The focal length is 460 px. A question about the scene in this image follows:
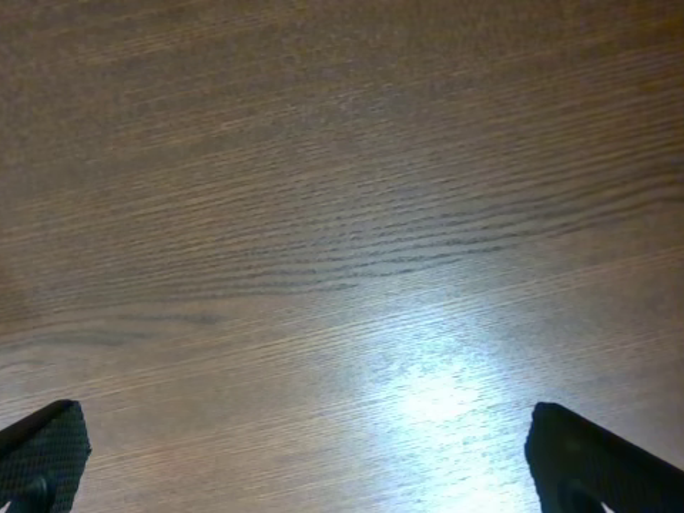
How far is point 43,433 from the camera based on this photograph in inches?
2.99

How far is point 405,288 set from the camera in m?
0.249

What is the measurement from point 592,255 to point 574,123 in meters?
0.073

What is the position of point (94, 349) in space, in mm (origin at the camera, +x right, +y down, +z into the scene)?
(-131, 49, 233)

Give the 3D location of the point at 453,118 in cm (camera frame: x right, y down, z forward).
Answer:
(5.3, -6.6, 22.5)

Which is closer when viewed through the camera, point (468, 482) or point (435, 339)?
point (435, 339)

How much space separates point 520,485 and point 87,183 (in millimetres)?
312

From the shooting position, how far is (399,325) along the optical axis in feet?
0.840

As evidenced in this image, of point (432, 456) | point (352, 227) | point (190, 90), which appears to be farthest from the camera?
point (432, 456)

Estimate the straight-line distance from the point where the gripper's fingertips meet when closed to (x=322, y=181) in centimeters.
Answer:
14.8

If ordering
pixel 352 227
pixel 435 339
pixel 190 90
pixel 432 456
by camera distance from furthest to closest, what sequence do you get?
pixel 432 456
pixel 435 339
pixel 352 227
pixel 190 90

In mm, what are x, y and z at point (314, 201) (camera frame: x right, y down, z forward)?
(-14, -27, 227)

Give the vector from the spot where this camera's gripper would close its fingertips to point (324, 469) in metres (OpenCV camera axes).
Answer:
(-0.003, 0.095, 0.185)

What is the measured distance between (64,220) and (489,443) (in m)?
0.272

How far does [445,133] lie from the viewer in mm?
227

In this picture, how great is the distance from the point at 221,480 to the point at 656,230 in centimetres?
28.3

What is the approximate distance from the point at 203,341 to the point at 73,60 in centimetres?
14.7

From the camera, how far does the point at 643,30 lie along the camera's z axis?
227mm

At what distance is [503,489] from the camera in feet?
1.002

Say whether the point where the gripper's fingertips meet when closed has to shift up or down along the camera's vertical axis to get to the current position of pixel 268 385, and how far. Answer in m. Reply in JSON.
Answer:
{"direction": "down", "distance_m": 0.038}

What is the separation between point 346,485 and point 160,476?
11.3 centimetres

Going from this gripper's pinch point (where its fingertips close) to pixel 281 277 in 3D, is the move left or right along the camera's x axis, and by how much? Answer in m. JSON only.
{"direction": "left", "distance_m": 0.023}

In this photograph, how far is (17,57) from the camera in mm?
186

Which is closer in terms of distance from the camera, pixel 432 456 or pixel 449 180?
pixel 449 180

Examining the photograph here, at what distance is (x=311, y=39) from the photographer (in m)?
0.204

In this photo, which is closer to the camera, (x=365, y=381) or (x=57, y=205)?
(x=57, y=205)

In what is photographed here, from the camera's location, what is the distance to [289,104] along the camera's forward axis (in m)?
0.211
